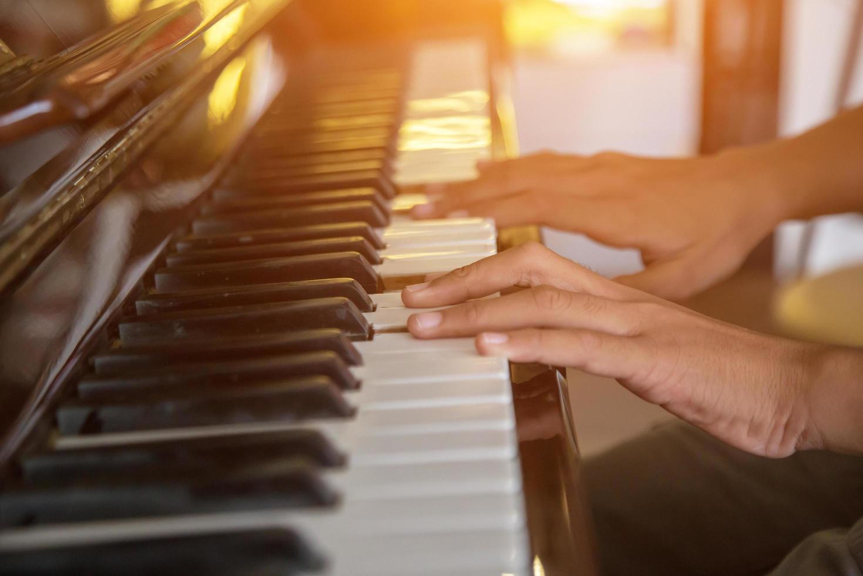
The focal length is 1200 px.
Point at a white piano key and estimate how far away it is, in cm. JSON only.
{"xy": [334, 427], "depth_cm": 37.1}
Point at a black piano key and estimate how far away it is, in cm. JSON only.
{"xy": [178, 458], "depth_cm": 35.9}
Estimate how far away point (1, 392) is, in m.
0.373
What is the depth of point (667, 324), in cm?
43.6
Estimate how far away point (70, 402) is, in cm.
38.7
